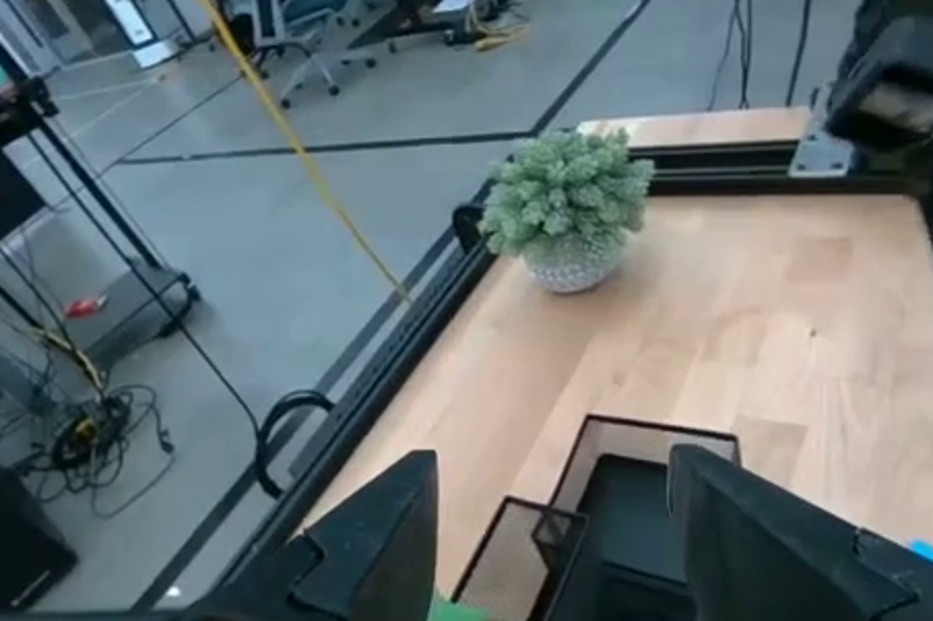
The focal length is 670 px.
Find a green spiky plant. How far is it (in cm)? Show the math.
Location: (564, 203)
Opposite edges: (487, 199), (644, 195)
Span in the image = √((644 − 487)² + (199 − 195)²) = 157 px
Physical span ≈ 13.9 cm
Distance = focal length × physical span / span in the image = 670 × 13.9 / 157 = 59.3 cm
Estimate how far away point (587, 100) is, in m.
3.102
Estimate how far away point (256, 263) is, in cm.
295.3
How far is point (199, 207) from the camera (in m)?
3.705
